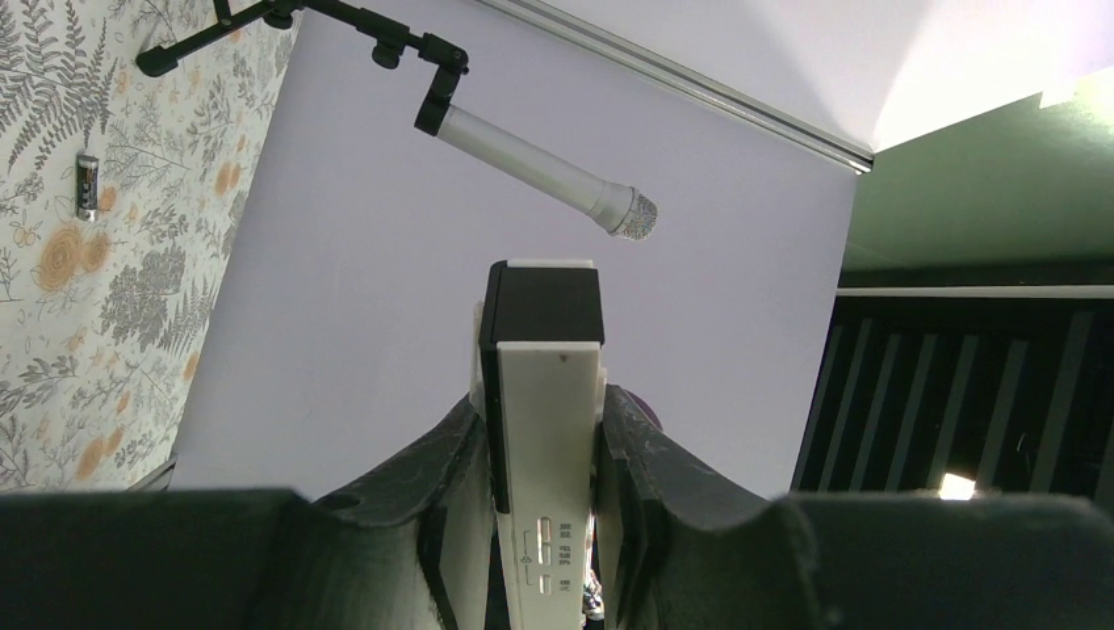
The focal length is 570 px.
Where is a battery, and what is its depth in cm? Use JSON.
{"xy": [87, 163], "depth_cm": 34.9}
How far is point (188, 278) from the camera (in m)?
0.594
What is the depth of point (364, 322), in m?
0.791
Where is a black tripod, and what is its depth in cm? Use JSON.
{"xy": [447, 55], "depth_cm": 47.0}
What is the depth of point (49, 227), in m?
0.339
